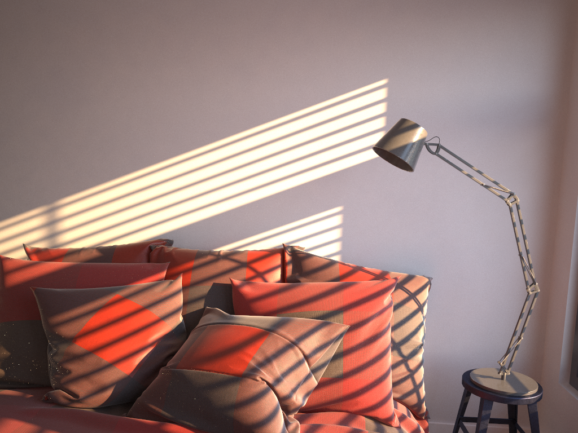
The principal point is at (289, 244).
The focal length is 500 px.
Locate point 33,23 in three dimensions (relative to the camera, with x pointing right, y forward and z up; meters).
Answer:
(-1.33, 2.61, 1.15)

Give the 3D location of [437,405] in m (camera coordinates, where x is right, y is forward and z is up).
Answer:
(0.80, 2.68, -0.87)

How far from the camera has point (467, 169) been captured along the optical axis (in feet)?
8.25

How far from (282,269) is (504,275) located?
1152 mm

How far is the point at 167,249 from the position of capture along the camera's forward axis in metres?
2.47

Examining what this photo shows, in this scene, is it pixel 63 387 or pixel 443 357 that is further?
pixel 443 357

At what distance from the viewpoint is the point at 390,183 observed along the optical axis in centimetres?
256

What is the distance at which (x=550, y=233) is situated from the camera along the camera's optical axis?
2521mm

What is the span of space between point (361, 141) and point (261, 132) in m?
0.52

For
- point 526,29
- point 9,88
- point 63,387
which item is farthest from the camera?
point 9,88

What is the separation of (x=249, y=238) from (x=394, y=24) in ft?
4.25

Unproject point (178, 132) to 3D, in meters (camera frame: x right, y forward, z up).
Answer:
(-0.58, 2.62, 0.58)

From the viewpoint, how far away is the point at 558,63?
242 cm

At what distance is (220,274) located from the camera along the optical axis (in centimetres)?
233

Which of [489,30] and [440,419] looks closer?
[489,30]

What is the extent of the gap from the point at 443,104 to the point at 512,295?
1041mm

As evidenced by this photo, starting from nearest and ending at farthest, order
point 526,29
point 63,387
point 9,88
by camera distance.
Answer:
point 63,387
point 526,29
point 9,88

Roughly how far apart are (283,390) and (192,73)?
1707 mm

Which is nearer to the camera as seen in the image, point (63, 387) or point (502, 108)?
point (63, 387)

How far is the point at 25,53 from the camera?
2632 mm

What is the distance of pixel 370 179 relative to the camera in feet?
8.41

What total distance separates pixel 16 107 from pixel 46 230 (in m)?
0.68

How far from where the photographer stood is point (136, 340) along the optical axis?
6.38ft
